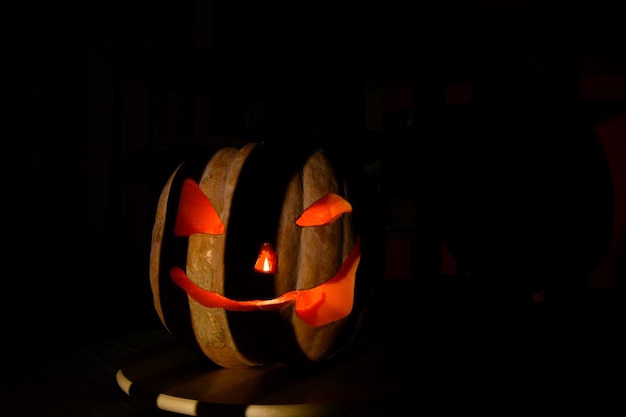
Along the viewing direction, how far away is the carved pumpkin at (266, 254), in cm? A rough figure will do. Just the number. Answer: 82
Give me the range from the camera to the pumpkin's left eye cutout at (196, 212). Answer in cm. A rough figure will do. Just the number. Answer: 85
Depth reading at the spot at (204, 221), in cm? A rough figure will do. Just the number. Answer: 84
the depth at the spot at (528, 218), in cm? A rough figure will do. Just the number. Answer: 98
For this image, determine the depth of the spot at (568, 312). Answer in cm. A rough figure will do. Just the number. Answer: 97
quick q: the spot at (520, 271) under 200 cm from the cam? Return a boolean. Answer: True
For the log: distance between the pumpkin's left eye cutout at (196, 212) and the carved pumpkin at (266, 254), in cm? A rough figure will do. Just the number. Answer: 10
